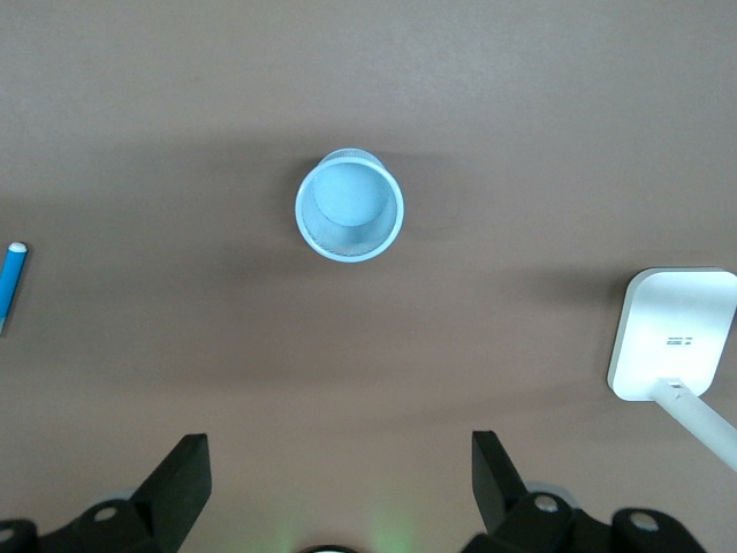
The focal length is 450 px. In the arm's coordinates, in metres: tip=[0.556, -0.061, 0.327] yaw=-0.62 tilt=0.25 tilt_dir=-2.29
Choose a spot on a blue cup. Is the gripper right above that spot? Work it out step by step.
Blue cup: at (348, 206)
Going straight down, the gripper lands at: (362, 243)
Offset right in the picture ~ -0.018 m
Offset up in the picture ~ 0.019 m
Picture right, in the arm's axes = (cos(yaw), sin(yaw)) = (cos(-0.62), sin(-0.62)) = (0.814, -0.581)
Picture up, in the arm's axes = (-sin(yaw), cos(yaw)) = (0.581, 0.814)
Move = offset right * picture right + offset up * picture up = -0.018 * (0.814, -0.581) + 0.019 * (0.581, 0.814) = (-0.004, 0.026) m
New position = tip + move = (0.556, -0.061) + (-0.004, 0.026) = (0.552, -0.035) m
Length of the move = sqrt((-0.004)**2 + 0.026**2) = 0.026 m
Lined up (within 0.02 m)? 0.026 >= 0.02, so no
